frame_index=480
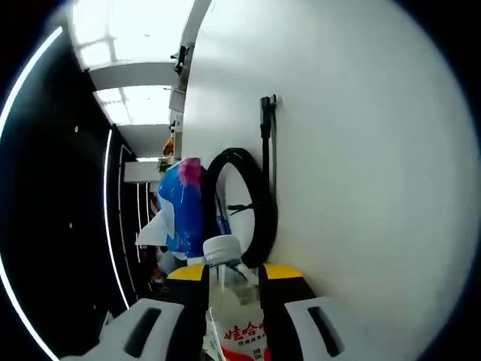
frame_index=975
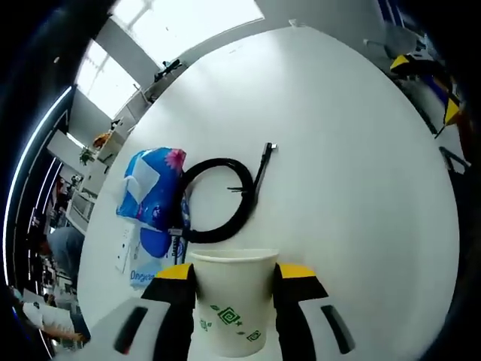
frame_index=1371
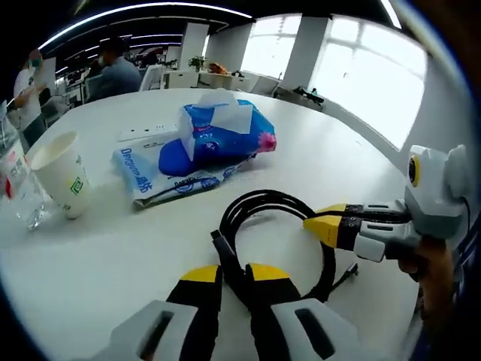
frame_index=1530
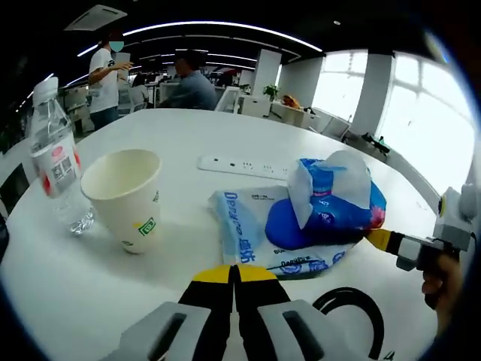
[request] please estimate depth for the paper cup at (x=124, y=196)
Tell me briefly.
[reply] That's 7.9 centimeters.
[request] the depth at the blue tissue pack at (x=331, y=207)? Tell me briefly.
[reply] Looks like 15.3 centimeters.
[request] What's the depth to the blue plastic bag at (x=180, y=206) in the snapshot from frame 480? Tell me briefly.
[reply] Somewhere near 20.1 centimeters.
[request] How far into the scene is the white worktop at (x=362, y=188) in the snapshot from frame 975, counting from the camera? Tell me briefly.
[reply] It's roughly 13.5 centimeters from the lens.
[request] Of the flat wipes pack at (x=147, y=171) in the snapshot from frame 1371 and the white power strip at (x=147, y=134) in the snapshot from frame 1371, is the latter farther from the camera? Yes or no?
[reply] Yes.
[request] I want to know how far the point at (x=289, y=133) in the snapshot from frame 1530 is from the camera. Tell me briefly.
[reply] The depth is 62.3 centimeters.
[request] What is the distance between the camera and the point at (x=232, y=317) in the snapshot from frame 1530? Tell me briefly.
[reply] Approximately 10.0 centimeters.
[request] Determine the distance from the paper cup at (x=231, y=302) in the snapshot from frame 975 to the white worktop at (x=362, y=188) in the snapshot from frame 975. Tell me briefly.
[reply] Estimated: 16.5 centimeters.
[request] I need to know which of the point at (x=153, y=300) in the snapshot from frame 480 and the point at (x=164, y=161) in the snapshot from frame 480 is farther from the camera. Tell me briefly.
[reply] the point at (x=164, y=161) in the snapshot from frame 480
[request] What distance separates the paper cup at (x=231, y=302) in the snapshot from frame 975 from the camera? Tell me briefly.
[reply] Roughly 7.6 centimeters from the viewpoint.
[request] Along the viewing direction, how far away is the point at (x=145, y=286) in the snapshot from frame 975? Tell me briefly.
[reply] The camera is 18.0 centimeters from the point at (x=145, y=286) in the snapshot from frame 975.
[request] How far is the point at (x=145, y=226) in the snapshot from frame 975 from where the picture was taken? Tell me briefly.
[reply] 21.5 centimeters or so.
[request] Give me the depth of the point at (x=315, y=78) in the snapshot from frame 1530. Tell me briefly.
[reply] The point at (x=315, y=78) in the snapshot from frame 1530 sits about 319.3 centimeters away.
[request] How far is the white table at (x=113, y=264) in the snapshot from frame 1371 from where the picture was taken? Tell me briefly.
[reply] Its depth is about 10.0 centimeters.
